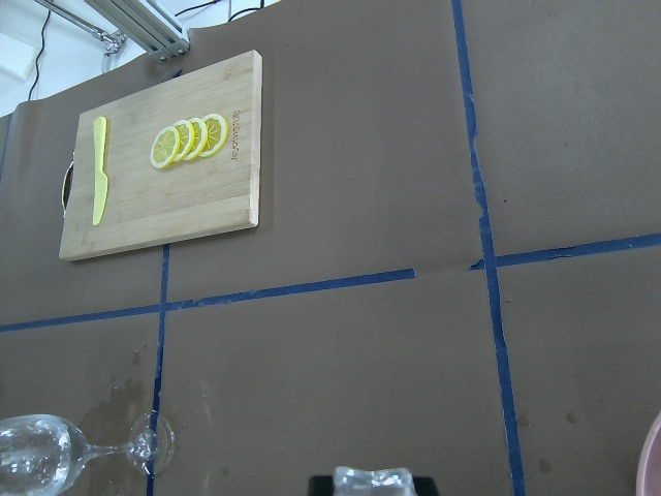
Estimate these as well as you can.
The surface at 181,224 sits 59.9 cm from the camera.
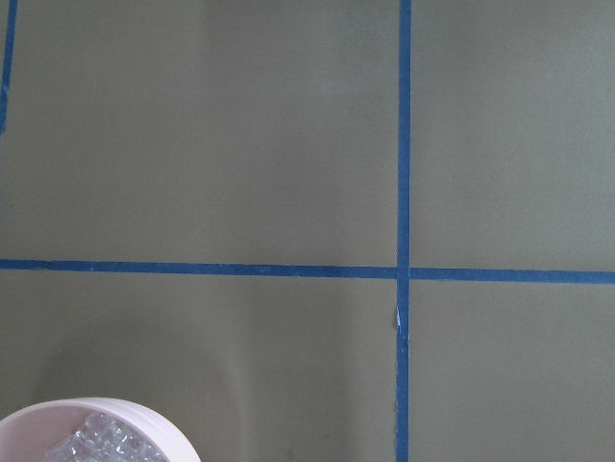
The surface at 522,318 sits 36.4 cm from the camera.
